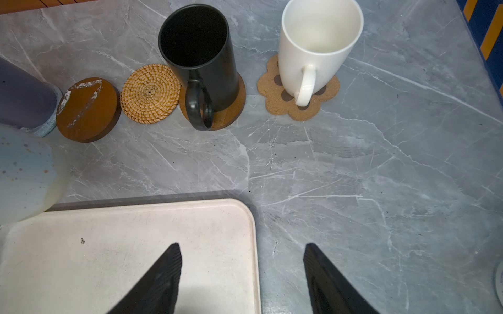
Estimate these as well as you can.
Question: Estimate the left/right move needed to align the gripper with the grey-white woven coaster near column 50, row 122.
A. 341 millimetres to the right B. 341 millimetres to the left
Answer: B

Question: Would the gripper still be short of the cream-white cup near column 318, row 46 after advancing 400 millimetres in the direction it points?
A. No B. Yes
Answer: A

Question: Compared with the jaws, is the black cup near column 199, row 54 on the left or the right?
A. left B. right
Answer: A

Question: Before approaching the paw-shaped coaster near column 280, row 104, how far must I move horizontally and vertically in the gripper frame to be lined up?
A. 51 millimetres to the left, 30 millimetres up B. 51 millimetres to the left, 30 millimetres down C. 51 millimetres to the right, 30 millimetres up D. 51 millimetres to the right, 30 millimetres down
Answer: C

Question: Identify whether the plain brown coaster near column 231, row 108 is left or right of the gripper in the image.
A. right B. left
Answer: B

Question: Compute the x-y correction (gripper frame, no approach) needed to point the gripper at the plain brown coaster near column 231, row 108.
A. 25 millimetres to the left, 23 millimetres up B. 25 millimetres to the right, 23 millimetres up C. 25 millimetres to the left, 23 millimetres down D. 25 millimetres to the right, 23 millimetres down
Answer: A

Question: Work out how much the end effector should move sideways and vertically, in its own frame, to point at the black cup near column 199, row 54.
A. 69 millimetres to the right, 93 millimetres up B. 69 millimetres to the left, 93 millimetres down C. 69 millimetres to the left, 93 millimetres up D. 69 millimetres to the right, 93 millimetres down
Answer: C

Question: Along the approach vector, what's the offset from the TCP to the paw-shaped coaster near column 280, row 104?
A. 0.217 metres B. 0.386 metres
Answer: A

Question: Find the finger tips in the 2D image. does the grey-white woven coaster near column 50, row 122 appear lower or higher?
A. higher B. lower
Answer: A

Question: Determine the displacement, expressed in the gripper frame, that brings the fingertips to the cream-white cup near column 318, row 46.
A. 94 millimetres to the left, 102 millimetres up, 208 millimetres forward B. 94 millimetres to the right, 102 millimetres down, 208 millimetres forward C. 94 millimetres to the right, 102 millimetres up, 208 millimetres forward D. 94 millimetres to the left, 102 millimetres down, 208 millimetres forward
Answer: C

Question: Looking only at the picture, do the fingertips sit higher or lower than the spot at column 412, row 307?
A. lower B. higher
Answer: B

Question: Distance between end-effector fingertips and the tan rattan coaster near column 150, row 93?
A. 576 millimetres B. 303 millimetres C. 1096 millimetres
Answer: B

